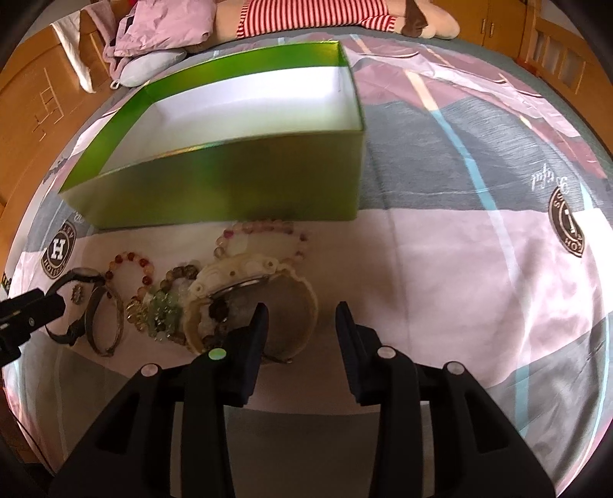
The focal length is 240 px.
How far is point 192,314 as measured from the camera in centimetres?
11.6

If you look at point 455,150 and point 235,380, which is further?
point 455,150

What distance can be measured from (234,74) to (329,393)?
0.331 metres

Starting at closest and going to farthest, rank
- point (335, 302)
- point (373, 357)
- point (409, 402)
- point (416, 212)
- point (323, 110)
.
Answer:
point (409, 402) → point (373, 357) → point (335, 302) → point (416, 212) → point (323, 110)

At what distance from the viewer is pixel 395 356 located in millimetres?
73

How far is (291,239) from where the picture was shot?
6.22 inches

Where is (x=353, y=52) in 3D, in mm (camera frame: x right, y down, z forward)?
(88, -338, 290)

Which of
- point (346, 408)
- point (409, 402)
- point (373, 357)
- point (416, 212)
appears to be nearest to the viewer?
point (409, 402)

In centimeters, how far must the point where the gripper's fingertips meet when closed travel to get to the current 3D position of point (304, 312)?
0.2

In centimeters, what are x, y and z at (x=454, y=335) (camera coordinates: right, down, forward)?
(9.3, 5.2, 11.5)

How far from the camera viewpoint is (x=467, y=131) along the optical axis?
0.647 feet

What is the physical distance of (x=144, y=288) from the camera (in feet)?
0.500

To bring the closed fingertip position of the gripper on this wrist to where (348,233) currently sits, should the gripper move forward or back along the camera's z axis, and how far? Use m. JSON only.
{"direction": "forward", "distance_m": 0.026}

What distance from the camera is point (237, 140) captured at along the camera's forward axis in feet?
0.336

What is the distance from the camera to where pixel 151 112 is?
0.808ft

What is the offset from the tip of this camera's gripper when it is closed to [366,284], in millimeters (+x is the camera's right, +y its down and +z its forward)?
(37, -16, 9)

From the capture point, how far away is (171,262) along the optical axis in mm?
161

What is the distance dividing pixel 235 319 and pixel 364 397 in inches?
3.54

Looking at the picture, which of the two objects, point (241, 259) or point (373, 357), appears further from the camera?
point (241, 259)

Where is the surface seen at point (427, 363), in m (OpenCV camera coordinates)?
(0.072, 0.065, 0.111)

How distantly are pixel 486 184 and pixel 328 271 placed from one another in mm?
171

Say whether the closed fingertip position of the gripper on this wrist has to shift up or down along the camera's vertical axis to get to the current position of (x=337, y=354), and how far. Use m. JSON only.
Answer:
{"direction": "down", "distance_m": 0.021}

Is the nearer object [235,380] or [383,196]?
[235,380]

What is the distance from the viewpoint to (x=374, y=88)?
239 millimetres

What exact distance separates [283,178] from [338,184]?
3.1cm

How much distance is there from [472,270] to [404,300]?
0.058 m

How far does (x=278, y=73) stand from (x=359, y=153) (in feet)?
0.692
